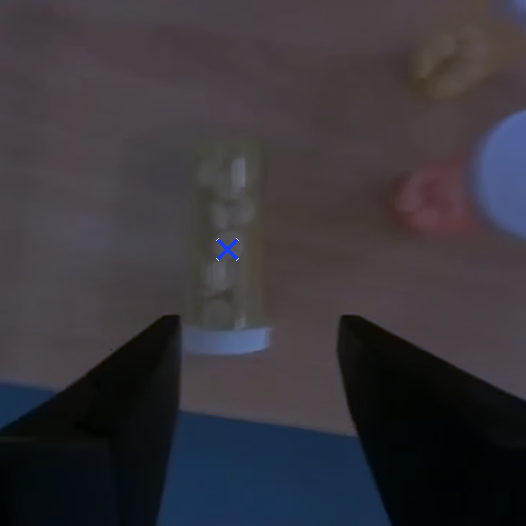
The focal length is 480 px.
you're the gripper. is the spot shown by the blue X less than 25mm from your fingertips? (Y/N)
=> N
